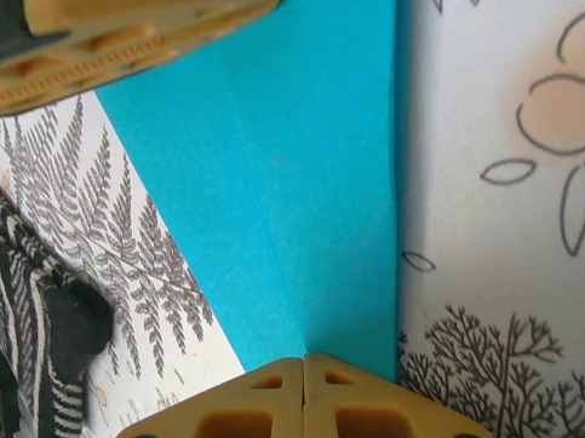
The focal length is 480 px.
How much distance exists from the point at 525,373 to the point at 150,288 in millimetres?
105

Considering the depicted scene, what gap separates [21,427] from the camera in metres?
0.337

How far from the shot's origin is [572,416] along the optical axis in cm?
6.1

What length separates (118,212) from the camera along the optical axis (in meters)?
0.145

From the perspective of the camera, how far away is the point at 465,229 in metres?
0.066

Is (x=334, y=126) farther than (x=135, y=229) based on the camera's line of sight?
No

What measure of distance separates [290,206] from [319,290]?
0.016 metres

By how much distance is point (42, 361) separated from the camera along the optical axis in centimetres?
19.3

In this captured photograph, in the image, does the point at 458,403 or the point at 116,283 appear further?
the point at 116,283

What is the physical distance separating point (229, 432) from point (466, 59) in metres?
0.064

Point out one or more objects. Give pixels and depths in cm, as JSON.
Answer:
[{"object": "paper", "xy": [264, 160], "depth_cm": 8.7}]

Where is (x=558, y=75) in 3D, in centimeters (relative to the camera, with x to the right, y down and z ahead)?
(3.0, -1.6, 5.3)

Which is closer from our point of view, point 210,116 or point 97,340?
point 210,116

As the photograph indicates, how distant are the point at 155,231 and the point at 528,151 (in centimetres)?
9.9

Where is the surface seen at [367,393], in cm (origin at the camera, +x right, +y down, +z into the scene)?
(1.2, 2.8, 7.6)

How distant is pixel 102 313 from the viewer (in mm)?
164

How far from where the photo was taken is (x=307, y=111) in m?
0.077

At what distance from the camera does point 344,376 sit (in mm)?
82
